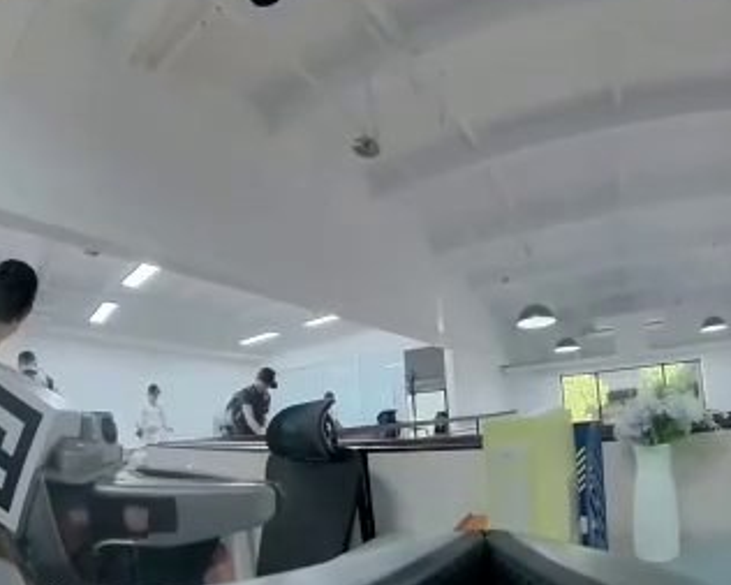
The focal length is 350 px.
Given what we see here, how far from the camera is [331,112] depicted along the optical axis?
3046 mm

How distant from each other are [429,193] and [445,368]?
3.211 m

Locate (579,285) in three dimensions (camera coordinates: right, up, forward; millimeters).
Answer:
(3714, 251, 5439)

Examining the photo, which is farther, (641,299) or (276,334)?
(276,334)

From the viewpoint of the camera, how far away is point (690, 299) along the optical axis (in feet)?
15.061

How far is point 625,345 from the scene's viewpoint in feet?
16.397

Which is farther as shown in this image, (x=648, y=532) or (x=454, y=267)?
(x=454, y=267)

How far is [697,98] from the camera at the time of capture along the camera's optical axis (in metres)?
2.104

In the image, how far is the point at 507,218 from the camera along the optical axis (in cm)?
444.9

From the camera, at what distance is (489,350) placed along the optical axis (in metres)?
7.102

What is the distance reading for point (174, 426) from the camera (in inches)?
236.75

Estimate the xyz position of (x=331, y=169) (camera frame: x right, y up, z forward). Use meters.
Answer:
(-0.376, 1.260, 3.772)

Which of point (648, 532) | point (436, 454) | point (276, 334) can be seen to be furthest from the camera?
point (276, 334)

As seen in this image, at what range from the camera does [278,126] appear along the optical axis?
309.6 centimetres

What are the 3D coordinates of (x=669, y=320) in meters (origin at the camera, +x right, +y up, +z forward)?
(5.405, -0.281, 4.735)

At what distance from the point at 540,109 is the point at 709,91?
62.66 inches

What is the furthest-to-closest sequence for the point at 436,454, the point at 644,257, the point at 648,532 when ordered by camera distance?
the point at 644,257 > the point at 436,454 > the point at 648,532

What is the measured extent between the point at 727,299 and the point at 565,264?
3.381 m

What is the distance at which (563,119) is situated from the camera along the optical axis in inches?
113.13

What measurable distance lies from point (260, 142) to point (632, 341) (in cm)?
622.3

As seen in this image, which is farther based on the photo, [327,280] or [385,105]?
[327,280]

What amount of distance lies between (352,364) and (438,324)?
2184 millimetres

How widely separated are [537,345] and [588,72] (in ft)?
16.801
